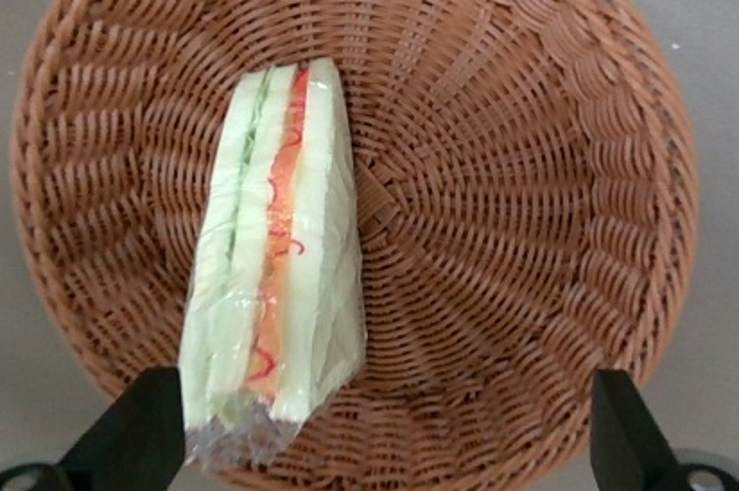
The sandwich at pixel [273, 253] is located 11 centimeters from the end effector's fingertips.
Seen from the gripper's frame, the fingertips reach the basket at pixel [495, 38] by moving 4 centimeters to the right, 8 centimeters up and 16 centimeters forward.
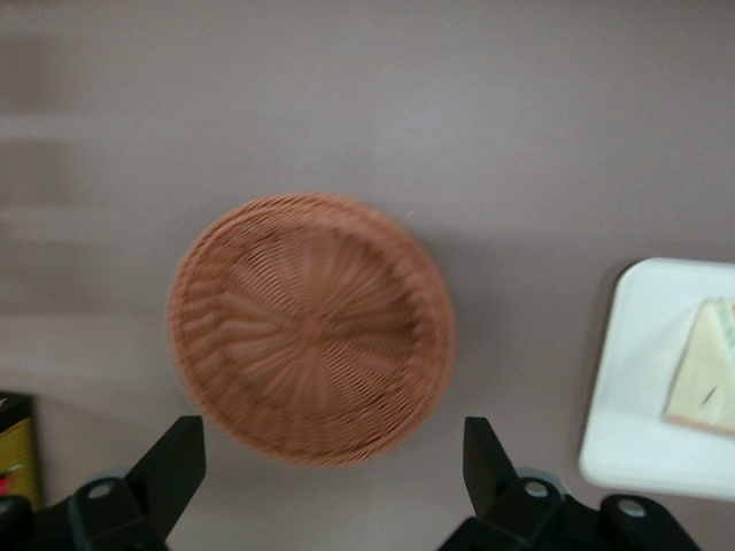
The reddish-brown wicker basket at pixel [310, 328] is located 33 centimeters from the end effector's fingertips.
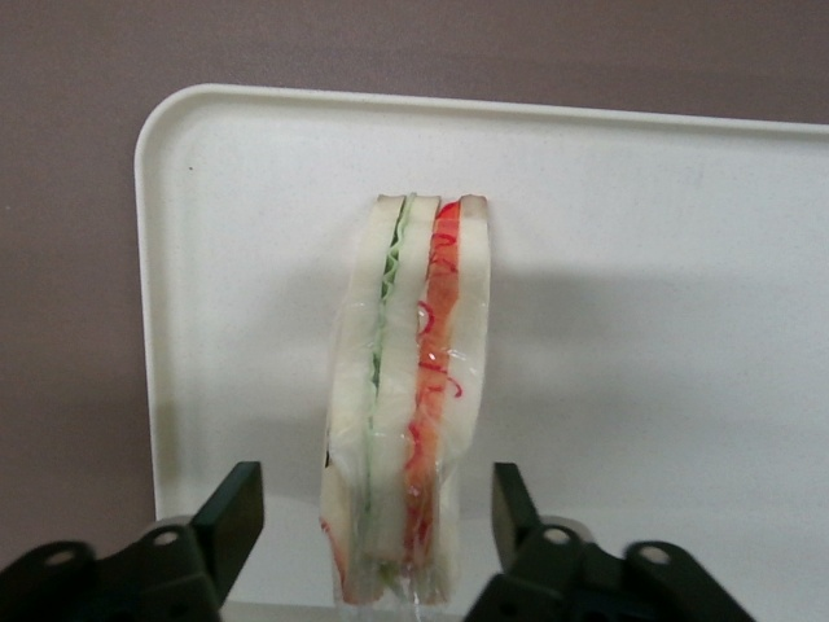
The sandwich at pixel [413, 403] is located 3 centimeters from the end effector's fingertips.
